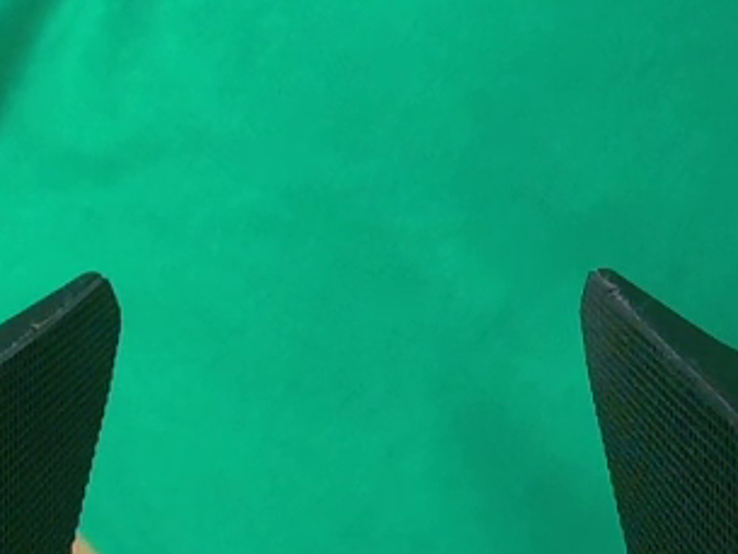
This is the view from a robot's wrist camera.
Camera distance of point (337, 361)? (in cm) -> 27.1
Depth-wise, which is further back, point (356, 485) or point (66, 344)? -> point (356, 485)
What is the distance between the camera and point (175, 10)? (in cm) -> 28.0
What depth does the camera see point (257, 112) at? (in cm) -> 27.2
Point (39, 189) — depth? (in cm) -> 31.7
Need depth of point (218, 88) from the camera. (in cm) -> 27.7
